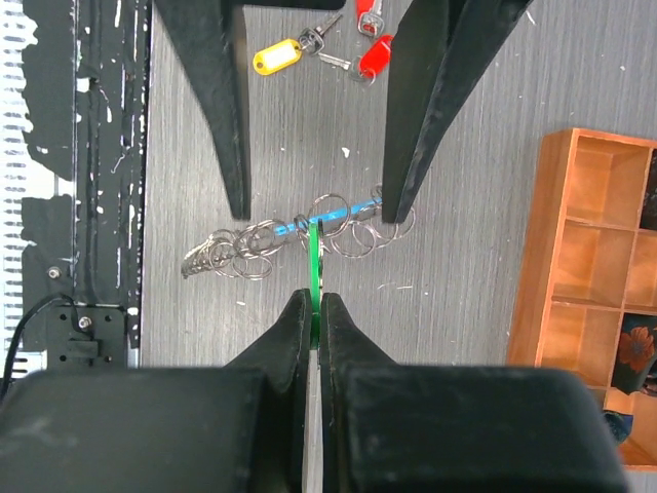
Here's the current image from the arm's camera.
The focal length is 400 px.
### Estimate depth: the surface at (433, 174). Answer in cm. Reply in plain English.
The surface at (433, 174) has a depth from the camera of 41.9 centimeters.

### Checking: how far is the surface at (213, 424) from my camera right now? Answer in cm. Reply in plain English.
In this image, the depth of the surface at (213, 424) is roughly 3.2 centimeters.

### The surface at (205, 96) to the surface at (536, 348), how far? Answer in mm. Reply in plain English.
The distance separating the surface at (205, 96) and the surface at (536, 348) is roughly 407 millimeters.

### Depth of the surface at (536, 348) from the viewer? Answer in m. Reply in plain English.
The distance between the lens and the surface at (536, 348) is 0.402 meters.

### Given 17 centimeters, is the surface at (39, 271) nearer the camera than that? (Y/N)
N.

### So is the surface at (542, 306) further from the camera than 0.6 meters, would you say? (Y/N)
N.

